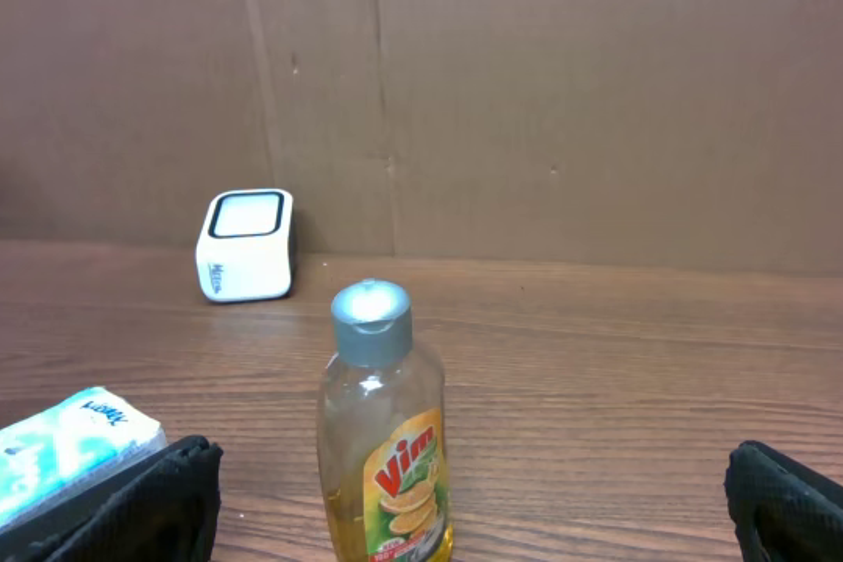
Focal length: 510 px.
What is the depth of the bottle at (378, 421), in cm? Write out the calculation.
Actual size ~ 5.2 cm
Edges: (319, 425), (442, 418)
Size in the image = sqrt((442 - 319)**2 + (425 - 418)**2) = 123 px
Depth = focal length * actual size / size in the image = 510 * 5.2 / 123 = 21.6 cm
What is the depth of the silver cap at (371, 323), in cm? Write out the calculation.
Actual size ~ 3.4 cm
Edges: (371, 280), (371, 367)
Size in the image = 367 - 280 = 87 px
Depth = focal length * actual size / size in the image = 510 * 3.4 / 87 = 19.9 cm
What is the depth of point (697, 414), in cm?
38.0
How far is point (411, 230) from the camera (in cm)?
63.5
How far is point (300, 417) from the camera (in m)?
0.374
